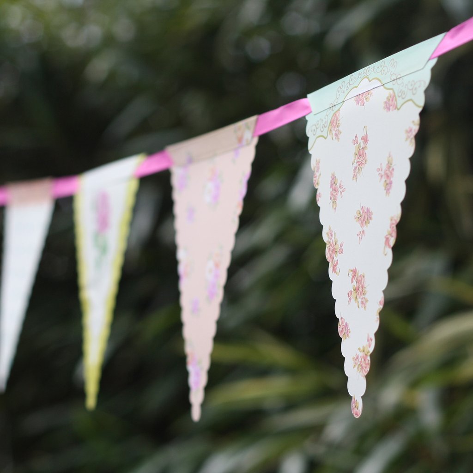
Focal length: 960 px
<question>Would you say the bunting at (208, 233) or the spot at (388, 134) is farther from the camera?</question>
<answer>the bunting at (208, 233)</answer>
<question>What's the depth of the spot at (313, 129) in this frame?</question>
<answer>about 0.708 meters</answer>
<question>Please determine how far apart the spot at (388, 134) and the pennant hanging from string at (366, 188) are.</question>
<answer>about 0.040 meters</answer>
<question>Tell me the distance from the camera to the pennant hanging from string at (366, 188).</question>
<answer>about 0.665 meters</answer>
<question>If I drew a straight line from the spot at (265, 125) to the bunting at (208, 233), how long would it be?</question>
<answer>about 0.113 meters</answer>
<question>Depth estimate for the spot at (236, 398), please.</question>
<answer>about 1.211 meters</answer>
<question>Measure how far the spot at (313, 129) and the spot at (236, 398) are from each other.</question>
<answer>about 0.580 meters</answer>
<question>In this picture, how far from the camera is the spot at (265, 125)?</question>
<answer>about 0.753 meters</answer>
